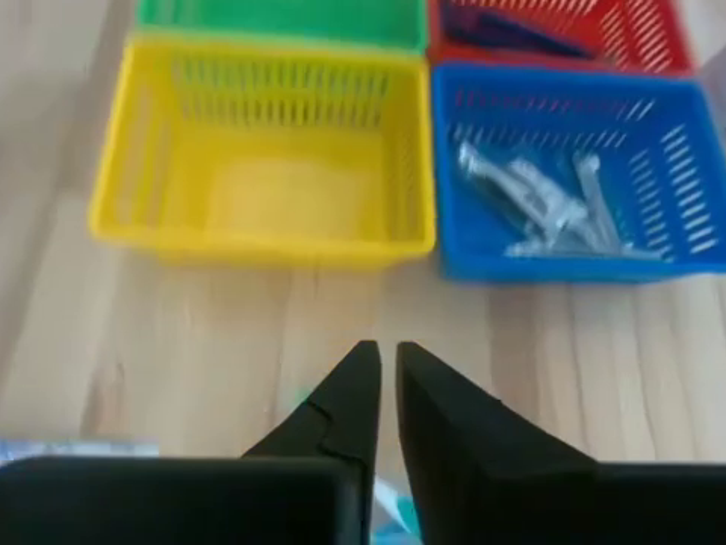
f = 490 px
Q: With respect to the gripper's fingertips, which is closer: the green tray located at [384, 23] or the yellow tray located at [266, 168]?
A: The yellow tray
Q: For moving the blue tray located at [632, 118] to the green tray located at [384, 23], state the direction in the image: up or down.
A: Up
Q: For the yellow tray located at [266, 168], the stationary target, which direction must the blue tray located at [632, 118] be moved horizontally in the image?
A: Left
